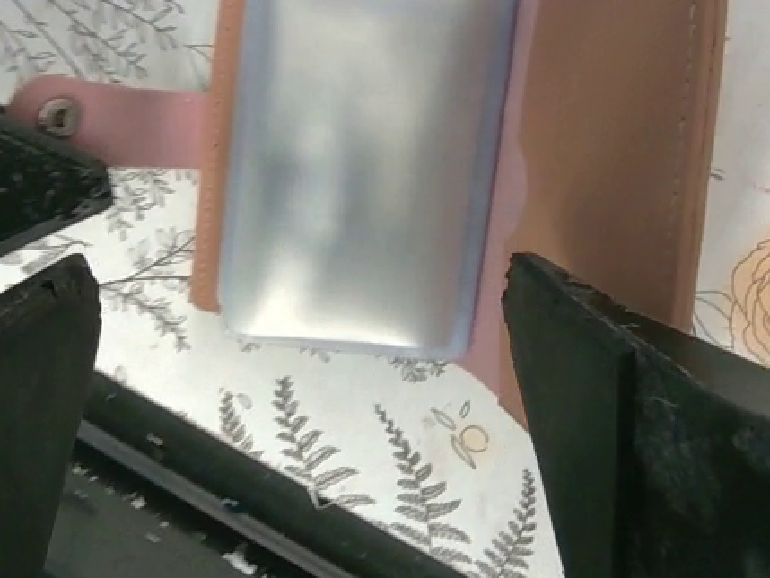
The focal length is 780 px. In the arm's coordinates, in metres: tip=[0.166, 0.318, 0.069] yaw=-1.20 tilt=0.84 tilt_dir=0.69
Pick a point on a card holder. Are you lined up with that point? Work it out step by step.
Card holder: at (338, 178)
Going straight down, the gripper lands at: (370, 232)
Gap right in the image ~ -0.008 m
Gap up in the image ~ 0.014 m
Image right, in the arm's axes = (cos(yaw), sin(yaw)) = (cos(-1.20), sin(-1.20)) = (0.362, -0.932)
Image up, in the arm's axes = (-sin(yaw), cos(yaw)) = (0.932, 0.362)
Move = gap right * image right + gap up * image up = -0.008 * (0.362, -0.932) + 0.014 * (0.932, 0.362) = (0.010, 0.013) m
Target = tip + move = (0.166, 0.318) + (0.010, 0.013) = (0.176, 0.331) m
Distance to move = sqrt(0.010**2 + 0.013**2) = 0.016 m
Lined up (within 0.02 m)? 0.016 < 0.02, so yes
